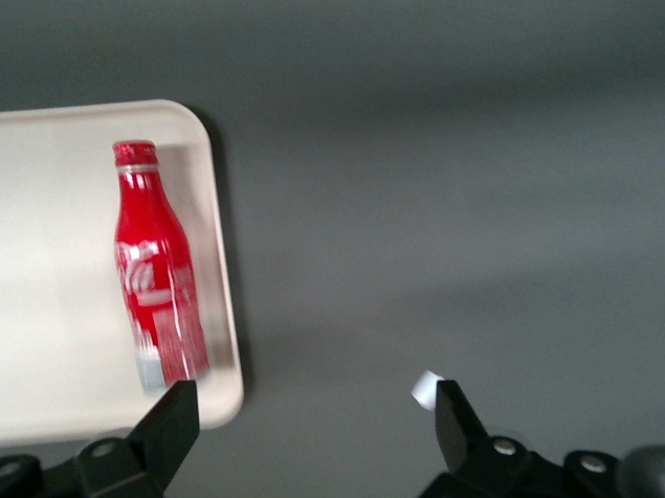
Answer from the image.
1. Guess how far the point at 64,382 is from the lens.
Around 352 mm
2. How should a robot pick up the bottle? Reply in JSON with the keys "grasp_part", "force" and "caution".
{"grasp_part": "middle of the body, across its narrow width", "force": "gentle but firm", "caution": "it is lying on its side and may roll"}
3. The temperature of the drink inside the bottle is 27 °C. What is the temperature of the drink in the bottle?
The drink in the bottle is at 27 °C.
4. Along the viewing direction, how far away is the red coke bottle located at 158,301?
Around 294 mm
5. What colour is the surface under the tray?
Dark grey
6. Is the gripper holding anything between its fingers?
No, the gripper's fingers are open with nothing held between them.
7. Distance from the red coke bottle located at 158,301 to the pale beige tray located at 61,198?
Around 127 mm
